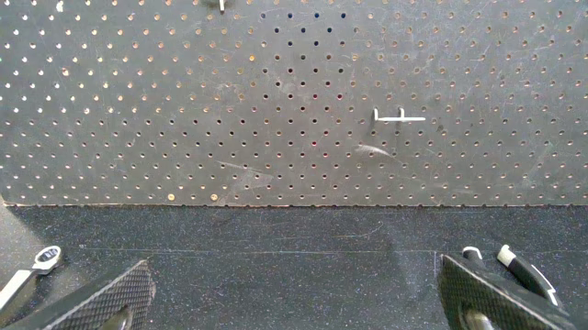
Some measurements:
Input: how far sideways is the perforated pegboard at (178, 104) from the tool tip
Output: left by 132 millimeters
Input: Does the wrench lie left or right of the jaws?
Output: left
Input: How far forward, along the gripper's axis, is the perforated pegboard from the tips of the jaws?
Output: 236 millimeters
Input: Along the tool's pointing axis, how far past the tip is the wrench?
Output: 133 millimeters
